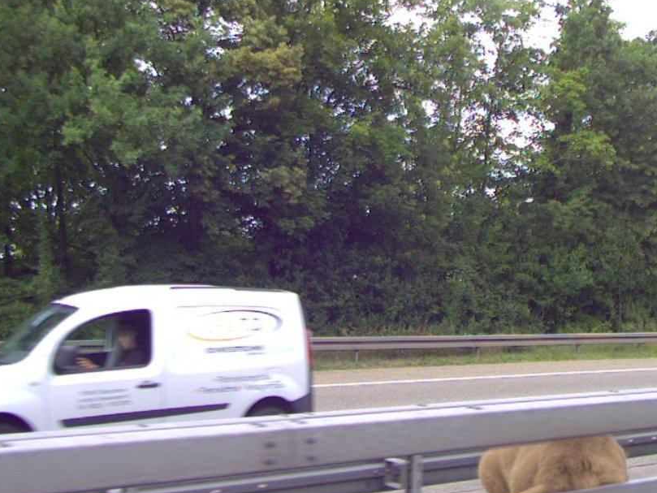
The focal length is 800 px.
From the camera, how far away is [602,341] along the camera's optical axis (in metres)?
25.8

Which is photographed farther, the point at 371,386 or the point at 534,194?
the point at 534,194

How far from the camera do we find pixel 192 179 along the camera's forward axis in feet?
59.6

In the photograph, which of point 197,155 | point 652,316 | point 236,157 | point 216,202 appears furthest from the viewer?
point 652,316

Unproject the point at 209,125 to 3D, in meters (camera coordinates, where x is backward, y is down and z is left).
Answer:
(-18.35, -2.65, 2.71)

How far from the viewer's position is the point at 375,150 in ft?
70.1

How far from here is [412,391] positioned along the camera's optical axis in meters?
9.31

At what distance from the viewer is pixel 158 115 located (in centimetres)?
1626

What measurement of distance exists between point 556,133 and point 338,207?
9.27 metres

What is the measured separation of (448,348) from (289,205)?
237 inches

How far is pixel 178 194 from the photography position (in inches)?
842

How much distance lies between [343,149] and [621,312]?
13902 millimetres

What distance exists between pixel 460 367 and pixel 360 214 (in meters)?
5.85

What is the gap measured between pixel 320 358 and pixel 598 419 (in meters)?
4.94

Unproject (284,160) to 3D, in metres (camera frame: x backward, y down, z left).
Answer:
(-19.94, -2.03, 1.11)

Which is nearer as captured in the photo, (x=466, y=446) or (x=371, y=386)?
(x=466, y=446)

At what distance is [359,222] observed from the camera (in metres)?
22.9

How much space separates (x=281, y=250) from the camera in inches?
881

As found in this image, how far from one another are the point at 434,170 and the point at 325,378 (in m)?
14.9

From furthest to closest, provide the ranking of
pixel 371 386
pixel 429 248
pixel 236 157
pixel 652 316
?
pixel 652 316 → pixel 429 248 → pixel 236 157 → pixel 371 386

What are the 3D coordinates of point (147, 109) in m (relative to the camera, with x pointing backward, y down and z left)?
(-16.14, -2.64, 3.65)

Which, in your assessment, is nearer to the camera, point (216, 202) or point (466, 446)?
point (466, 446)

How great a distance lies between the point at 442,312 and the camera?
24.5 m
